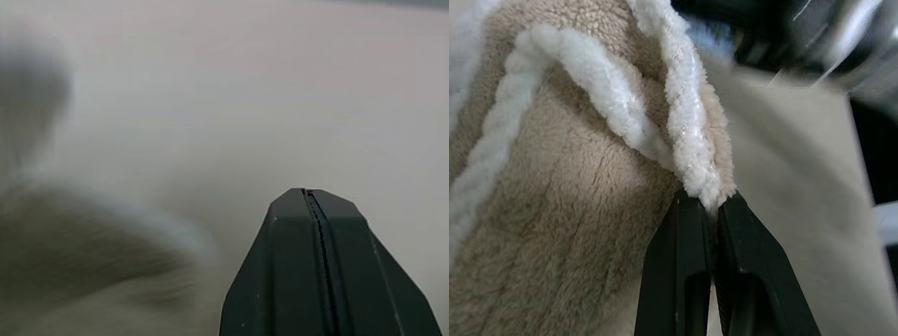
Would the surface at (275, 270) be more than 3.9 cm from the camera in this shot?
yes
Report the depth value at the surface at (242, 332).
6.1 cm
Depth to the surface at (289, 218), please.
7.3 cm
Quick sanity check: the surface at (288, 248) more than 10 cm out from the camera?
no
